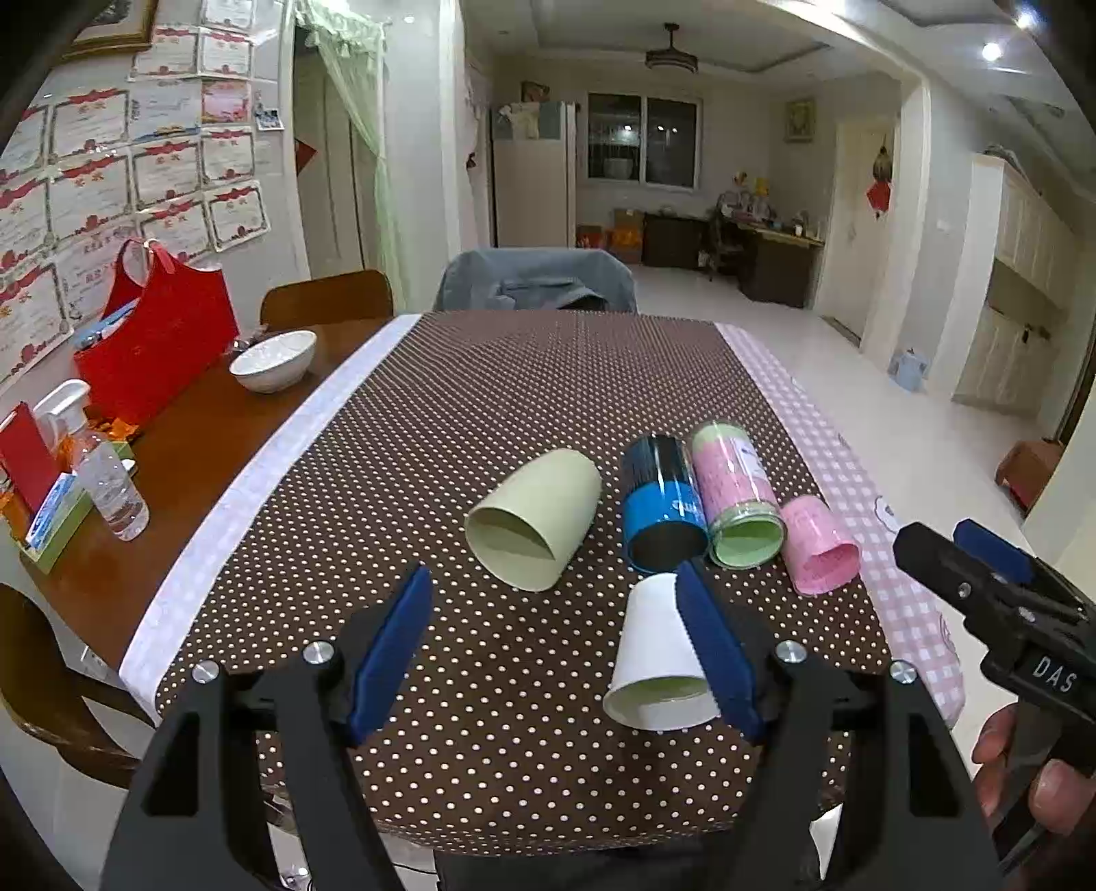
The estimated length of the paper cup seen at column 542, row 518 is 11.8 centimeters.
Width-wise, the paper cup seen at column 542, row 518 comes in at 7.2 centimeters.
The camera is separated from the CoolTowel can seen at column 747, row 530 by 31.3 centimeters.
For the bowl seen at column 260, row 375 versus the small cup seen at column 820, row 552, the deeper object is the bowl.
